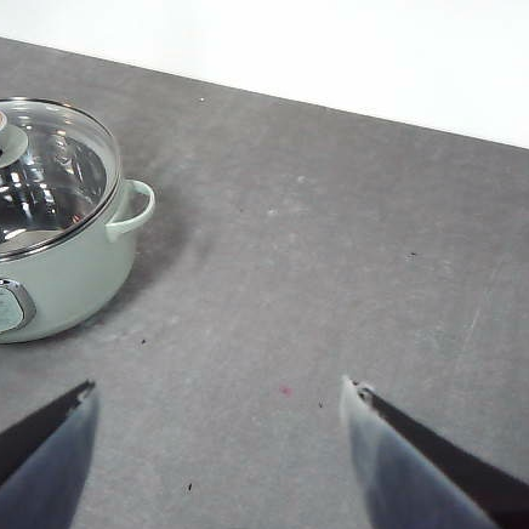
Query: Checking: how far is the pot near [77, 293] from my camera right now? Measure in centimeters. Leave out the unit.
Result: 52.5
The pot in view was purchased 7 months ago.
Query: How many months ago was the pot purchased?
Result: The pot was purchased 7 months ago.
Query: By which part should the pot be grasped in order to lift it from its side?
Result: By its side handle.
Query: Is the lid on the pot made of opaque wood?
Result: No, the lid on the pot is transparent rather than opaque wood.
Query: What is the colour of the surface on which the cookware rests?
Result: The surface is grey.
